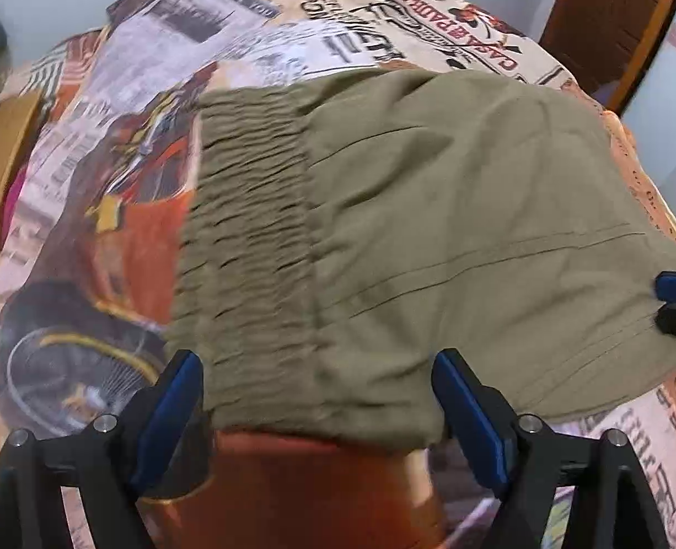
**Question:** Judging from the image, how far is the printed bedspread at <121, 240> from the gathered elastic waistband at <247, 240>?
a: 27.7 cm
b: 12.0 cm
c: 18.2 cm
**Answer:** b: 12.0 cm

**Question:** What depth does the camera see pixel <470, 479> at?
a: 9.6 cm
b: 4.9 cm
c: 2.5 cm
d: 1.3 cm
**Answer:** a: 9.6 cm

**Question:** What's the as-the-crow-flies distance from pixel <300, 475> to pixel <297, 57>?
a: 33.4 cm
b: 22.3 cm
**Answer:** a: 33.4 cm

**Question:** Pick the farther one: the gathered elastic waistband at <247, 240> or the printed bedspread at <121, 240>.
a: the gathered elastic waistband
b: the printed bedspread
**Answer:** b: the printed bedspread

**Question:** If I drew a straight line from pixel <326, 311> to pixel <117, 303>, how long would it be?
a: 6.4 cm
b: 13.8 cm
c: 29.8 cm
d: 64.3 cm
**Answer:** b: 13.8 cm

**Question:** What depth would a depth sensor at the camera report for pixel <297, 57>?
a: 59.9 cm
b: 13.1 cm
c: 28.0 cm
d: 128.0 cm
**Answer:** c: 28.0 cm

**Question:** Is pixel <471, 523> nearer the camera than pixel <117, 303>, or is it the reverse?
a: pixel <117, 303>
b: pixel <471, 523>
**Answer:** b: pixel <471, 523>

